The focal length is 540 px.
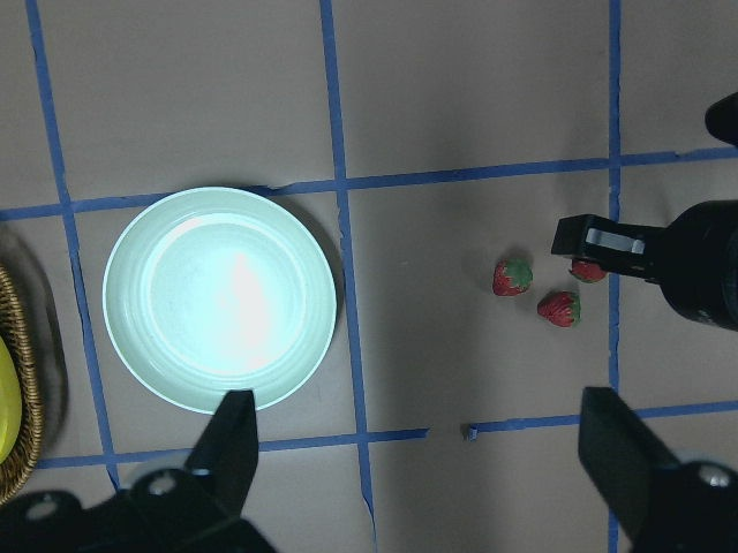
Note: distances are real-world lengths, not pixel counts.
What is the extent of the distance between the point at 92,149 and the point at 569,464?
519mm

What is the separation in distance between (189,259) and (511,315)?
29.0 cm

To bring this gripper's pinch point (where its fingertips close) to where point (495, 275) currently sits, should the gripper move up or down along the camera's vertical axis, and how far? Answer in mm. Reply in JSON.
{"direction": "up", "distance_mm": 37}

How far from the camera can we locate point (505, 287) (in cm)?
45.8

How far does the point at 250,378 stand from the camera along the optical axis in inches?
19.06

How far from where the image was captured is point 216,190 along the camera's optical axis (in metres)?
0.443

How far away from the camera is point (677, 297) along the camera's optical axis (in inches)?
11.91

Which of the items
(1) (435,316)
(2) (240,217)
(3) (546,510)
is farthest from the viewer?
(3) (546,510)

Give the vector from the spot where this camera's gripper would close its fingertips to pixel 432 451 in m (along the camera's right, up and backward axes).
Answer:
(0.040, -0.129, -0.352)

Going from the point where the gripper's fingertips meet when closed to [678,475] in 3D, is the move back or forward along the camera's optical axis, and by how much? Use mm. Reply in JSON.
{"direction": "back", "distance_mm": 57}

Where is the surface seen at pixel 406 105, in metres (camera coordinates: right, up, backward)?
(0.024, 0.143, -0.455)

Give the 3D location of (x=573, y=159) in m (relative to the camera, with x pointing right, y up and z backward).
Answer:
(0.169, 0.100, -0.467)

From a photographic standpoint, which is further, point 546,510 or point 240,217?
point 546,510

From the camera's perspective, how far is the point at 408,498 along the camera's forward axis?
0.519 m

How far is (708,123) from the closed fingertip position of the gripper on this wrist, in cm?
26.9

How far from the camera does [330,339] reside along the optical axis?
1.537 feet

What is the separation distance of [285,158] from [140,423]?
0.279m

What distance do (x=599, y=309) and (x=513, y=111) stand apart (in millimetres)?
194

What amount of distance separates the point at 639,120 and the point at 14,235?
1.803ft

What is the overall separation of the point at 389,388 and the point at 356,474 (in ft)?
0.299

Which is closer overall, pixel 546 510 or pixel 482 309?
pixel 482 309

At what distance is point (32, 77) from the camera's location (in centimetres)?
44.3

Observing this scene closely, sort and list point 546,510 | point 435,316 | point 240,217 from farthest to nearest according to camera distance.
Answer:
point 546,510 → point 435,316 → point 240,217

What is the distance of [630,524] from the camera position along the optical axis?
0.378 ft

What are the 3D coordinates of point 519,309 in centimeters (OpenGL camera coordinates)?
(12.8, -3.2, -48.9)

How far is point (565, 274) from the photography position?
48.4 centimetres
